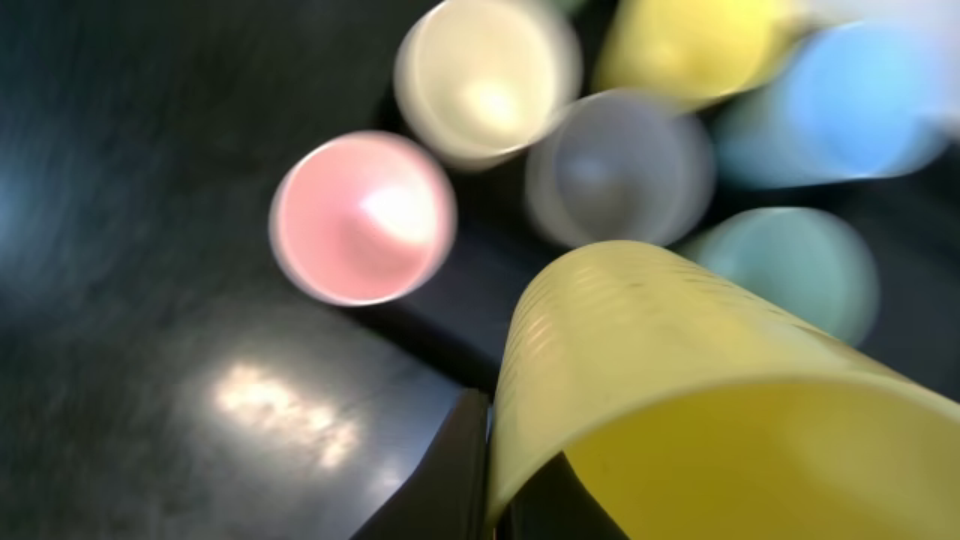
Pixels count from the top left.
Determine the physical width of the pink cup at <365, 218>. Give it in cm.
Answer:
8.0
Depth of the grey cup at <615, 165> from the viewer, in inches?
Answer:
9.3
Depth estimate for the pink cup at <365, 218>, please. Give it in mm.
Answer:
225
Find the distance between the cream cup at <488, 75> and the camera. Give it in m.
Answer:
0.228
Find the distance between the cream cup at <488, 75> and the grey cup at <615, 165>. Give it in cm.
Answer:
7.5
